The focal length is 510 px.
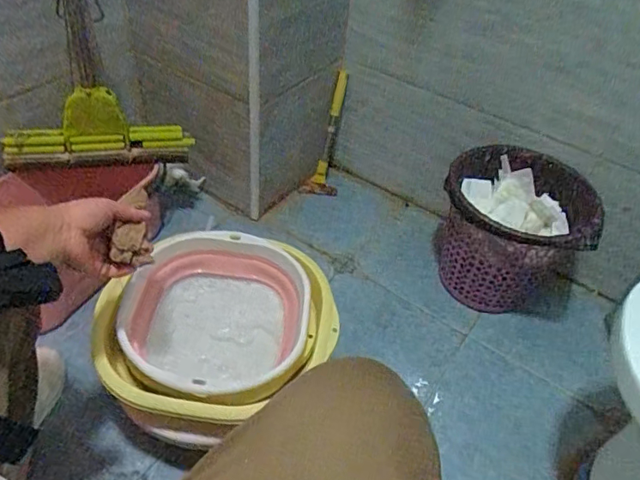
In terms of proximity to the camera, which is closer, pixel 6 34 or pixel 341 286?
pixel 6 34

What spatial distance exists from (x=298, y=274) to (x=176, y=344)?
0.751 ft

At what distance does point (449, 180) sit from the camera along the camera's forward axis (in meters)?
1.01

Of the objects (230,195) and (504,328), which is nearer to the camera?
(504,328)

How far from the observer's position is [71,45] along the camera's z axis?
90.4 cm

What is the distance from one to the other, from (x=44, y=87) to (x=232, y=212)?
458 millimetres

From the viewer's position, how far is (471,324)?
3.393ft

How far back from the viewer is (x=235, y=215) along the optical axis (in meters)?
1.20

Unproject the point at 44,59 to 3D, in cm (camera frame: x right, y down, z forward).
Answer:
(-48.9, -32.0, 89.7)

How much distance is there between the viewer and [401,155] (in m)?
1.27

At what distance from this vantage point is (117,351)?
2.272ft

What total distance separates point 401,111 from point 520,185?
351mm

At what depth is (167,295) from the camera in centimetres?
85.2

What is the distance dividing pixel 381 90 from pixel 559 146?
40.8cm

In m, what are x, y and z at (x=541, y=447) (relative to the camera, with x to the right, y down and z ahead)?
(0.382, 0.357, 0.872)

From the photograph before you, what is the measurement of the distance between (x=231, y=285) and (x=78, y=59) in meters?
0.50

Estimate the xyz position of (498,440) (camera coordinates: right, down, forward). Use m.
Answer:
(0.310, 0.347, 0.876)

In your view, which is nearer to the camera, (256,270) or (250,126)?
(256,270)

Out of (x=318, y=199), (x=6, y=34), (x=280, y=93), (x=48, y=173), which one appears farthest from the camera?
(x=318, y=199)

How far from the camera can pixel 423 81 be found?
1.08 metres

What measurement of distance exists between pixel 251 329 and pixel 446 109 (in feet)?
2.13

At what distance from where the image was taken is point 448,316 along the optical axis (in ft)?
3.42

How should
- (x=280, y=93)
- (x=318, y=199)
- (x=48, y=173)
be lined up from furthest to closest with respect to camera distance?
1. (x=318, y=199)
2. (x=280, y=93)
3. (x=48, y=173)
